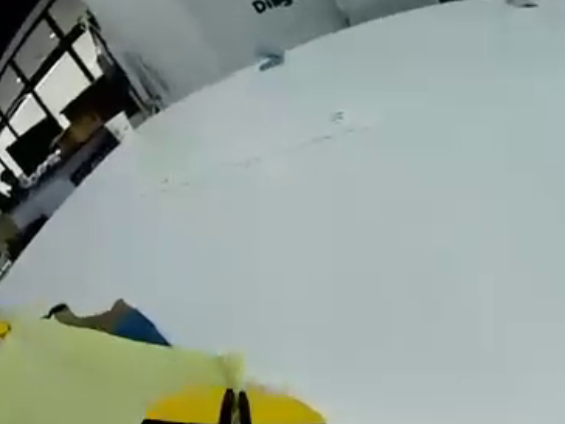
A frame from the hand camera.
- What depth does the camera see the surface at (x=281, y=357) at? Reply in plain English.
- About 14.9 cm.
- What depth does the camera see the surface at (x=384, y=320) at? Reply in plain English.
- About 14.2 cm.
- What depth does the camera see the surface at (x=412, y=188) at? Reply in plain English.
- About 20.4 cm.
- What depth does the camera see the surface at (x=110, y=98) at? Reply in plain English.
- About 230.6 cm.
